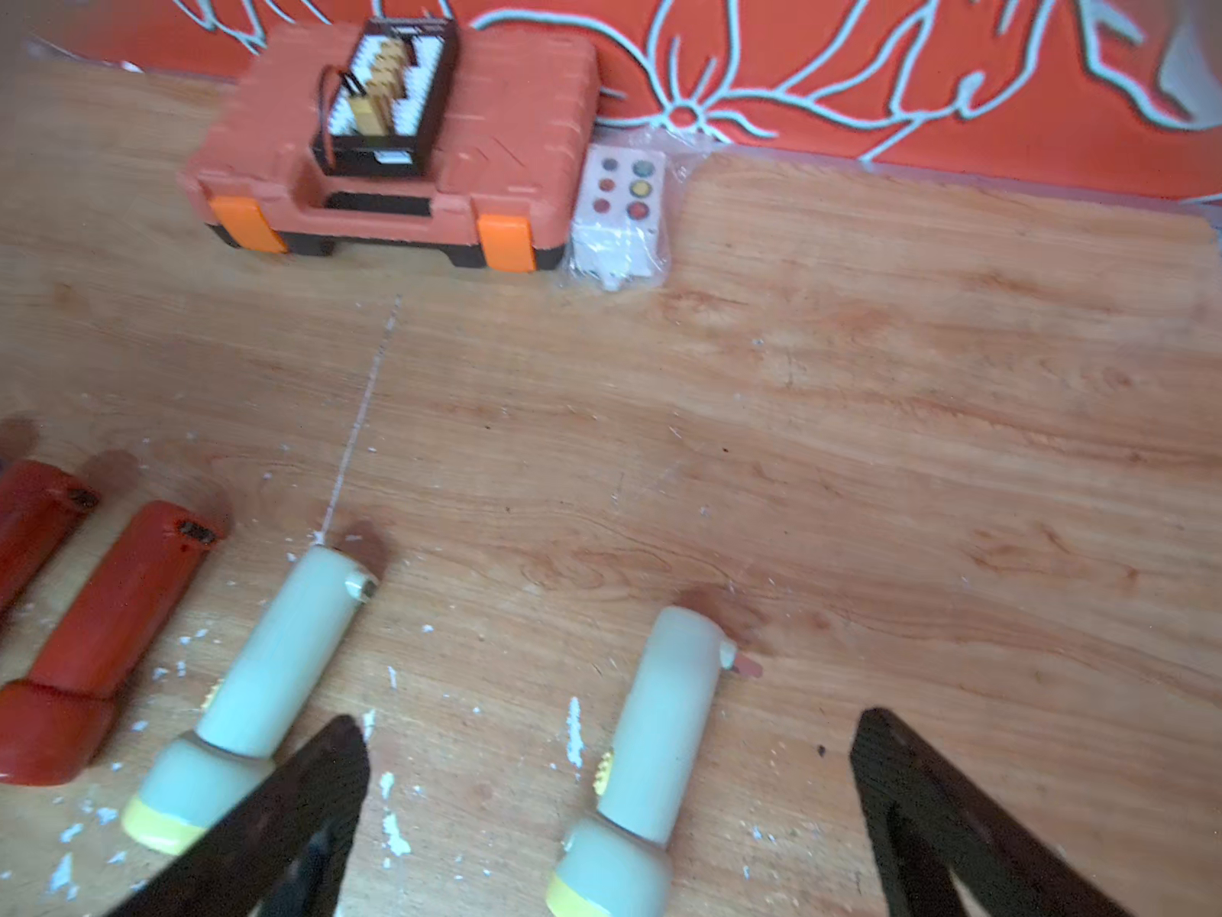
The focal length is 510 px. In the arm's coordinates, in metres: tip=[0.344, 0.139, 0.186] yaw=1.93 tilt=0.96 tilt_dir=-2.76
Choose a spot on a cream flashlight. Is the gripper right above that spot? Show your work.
Cream flashlight: pixel (655, 747)
Spot straight below the gripper: (620, 743)
Offset right in the picture ≈ 0.015 m
Offset up in the picture ≈ -0.001 m
Picture right, in the arm's axes = (cos(yaw), sin(yaw)) = (cos(1.93), sin(1.93)) = (-0.352, 0.936)
Picture up, in the arm's axes = (-sin(yaw), cos(yaw)) = (-0.936, -0.352)
Move = offset right × picture right + offset up × picture up = 0.015 × (-0.352, 0.936) + (-0.001) × (-0.936, -0.352) = (-0.004, 0.014) m
Target = tip + move = (0.344, 0.139) + (-0.004, 0.014) = (0.340, 0.153) m
Length of the move = √((-0.004)² + 0.014²) = 0.015 m
Lined up (within 0.02 m)? 0.015 < 0.02, so yes
